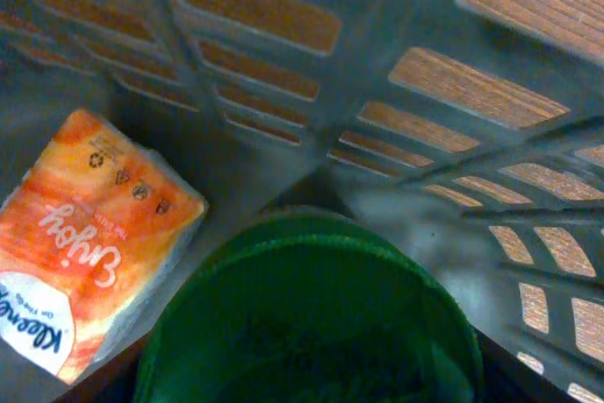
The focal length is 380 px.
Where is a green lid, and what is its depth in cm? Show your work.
Pixel: (310, 330)
Opposite edges: (162, 316), (463, 316)
Apparent size = 463 - 162 = 301 px
Actual size: about 5.7 cm
Distance = focal length * actual size / apparent size = 380 * 5.7 / 301 = 7.2 cm
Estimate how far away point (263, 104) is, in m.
0.100
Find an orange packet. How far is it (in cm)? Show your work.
Pixel: (79, 245)
Opposite edges: (7, 342), (150, 151)
Apparent size = sqrt((150 - 7)^2 + (342 - 151)^2) = 239 px
Actual size: about 7.7 cm
Distance = focal length * actual size / apparent size = 380 * 7.7 / 239 = 12.2 cm
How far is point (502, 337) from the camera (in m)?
0.146
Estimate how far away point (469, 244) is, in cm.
14.9
